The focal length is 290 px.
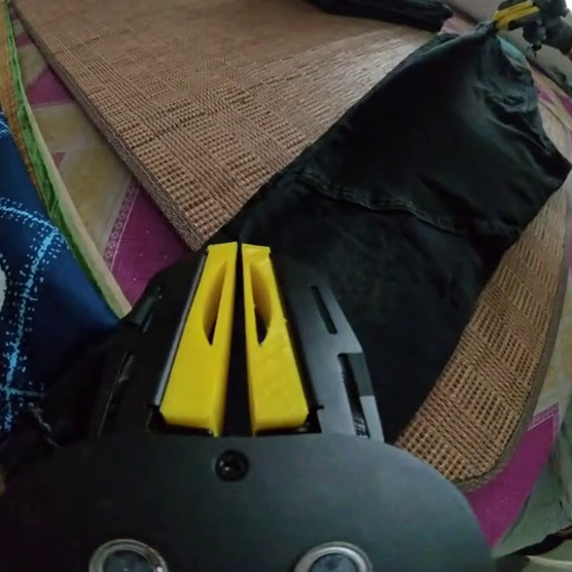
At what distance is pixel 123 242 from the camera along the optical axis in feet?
0.847

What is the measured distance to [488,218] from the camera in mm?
321

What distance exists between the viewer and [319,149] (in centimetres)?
32.2

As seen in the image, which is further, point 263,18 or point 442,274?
point 263,18

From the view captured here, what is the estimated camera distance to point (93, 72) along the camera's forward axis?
1.068 ft

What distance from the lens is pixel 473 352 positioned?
0.907 feet

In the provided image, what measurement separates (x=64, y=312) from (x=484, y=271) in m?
0.423

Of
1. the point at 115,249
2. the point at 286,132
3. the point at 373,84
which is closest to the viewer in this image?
the point at 115,249

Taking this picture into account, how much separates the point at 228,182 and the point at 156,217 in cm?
8.5

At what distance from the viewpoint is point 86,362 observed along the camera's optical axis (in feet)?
0.545

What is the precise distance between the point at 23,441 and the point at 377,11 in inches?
40.87

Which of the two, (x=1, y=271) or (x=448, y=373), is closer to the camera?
(x=1, y=271)

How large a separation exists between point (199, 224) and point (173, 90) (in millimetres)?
243

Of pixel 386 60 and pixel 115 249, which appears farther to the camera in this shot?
pixel 386 60

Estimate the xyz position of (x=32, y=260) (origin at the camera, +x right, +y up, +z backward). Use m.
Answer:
(-0.184, 0.012, -0.159)

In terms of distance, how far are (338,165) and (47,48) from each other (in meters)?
0.685

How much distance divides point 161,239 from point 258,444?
9.99 inches

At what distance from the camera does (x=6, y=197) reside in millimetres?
163

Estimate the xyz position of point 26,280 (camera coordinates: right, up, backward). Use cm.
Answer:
(-18.5, -0.3, -15.4)

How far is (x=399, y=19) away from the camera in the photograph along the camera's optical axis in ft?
1.857

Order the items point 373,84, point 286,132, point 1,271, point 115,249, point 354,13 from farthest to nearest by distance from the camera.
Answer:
point 354,13, point 373,84, point 286,132, point 115,249, point 1,271

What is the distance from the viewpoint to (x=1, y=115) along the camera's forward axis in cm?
20.4

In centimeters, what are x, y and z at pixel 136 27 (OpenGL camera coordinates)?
(-30.6, 55.3, -40.3)
